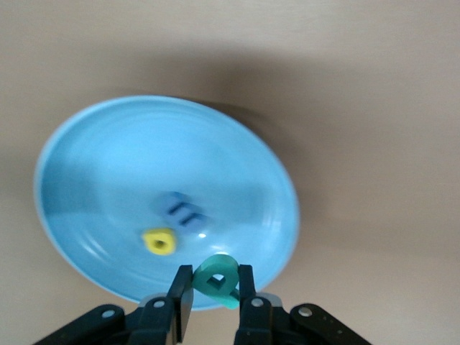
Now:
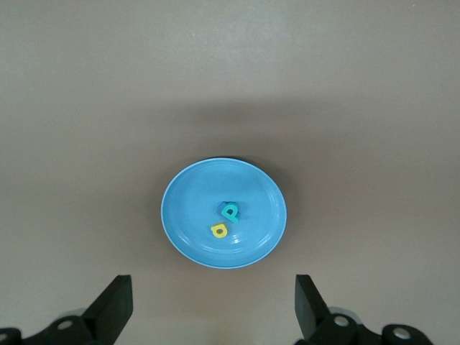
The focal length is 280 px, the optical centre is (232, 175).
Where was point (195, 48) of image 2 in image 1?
out of view
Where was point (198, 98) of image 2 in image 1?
out of view
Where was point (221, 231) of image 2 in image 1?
[163, 244]
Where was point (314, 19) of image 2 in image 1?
out of view
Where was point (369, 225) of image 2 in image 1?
[426, 275]
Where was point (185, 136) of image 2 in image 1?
[107, 37]
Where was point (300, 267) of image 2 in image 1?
hidden
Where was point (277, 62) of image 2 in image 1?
out of view
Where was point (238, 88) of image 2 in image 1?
out of view
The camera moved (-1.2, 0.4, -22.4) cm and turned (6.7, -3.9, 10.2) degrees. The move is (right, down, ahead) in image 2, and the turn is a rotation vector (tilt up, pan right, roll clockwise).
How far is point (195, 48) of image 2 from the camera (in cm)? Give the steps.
In image 1: out of view, so can't triangulate
Depth ≈ 37.6 cm
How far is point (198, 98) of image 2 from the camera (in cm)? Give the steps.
In image 1: out of view, so can't triangulate
Depth ≈ 39.9 cm
